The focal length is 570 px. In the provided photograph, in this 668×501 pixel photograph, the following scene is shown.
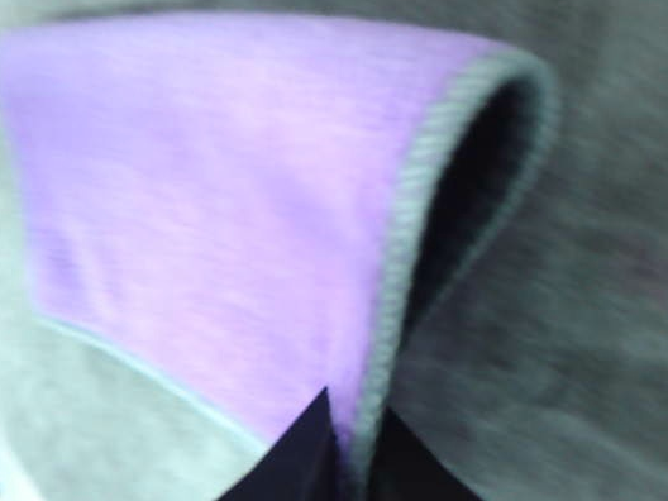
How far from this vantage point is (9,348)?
1.228 feet

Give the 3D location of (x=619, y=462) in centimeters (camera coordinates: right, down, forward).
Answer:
(4.9, 3.7, 9.8)

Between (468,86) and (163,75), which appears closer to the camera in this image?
(468,86)

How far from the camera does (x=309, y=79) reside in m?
0.12

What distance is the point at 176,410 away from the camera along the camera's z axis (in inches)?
8.56

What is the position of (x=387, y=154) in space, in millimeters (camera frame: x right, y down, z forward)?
(10, -17, 103)

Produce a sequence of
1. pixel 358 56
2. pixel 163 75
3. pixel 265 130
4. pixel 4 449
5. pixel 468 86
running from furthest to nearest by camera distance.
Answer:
pixel 4 449 > pixel 163 75 > pixel 265 130 > pixel 358 56 > pixel 468 86

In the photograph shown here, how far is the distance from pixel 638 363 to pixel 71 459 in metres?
0.31

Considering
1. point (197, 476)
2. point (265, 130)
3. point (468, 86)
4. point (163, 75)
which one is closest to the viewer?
point (468, 86)

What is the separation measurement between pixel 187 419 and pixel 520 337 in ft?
0.47

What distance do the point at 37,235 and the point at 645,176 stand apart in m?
0.23

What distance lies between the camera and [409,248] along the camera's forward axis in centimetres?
9.1

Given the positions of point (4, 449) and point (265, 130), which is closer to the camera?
point (265, 130)

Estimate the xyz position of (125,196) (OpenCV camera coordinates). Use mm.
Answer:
(-69, -18, 192)

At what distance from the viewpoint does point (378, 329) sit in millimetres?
94

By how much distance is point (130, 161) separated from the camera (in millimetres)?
184

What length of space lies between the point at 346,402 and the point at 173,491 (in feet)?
0.53

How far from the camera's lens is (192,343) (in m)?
0.18

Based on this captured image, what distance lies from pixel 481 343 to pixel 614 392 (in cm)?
2.6

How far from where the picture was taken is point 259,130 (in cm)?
13.3

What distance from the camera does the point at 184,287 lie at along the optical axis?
0.592 feet

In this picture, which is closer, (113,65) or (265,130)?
(265,130)

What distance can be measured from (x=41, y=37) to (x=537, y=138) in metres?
0.18
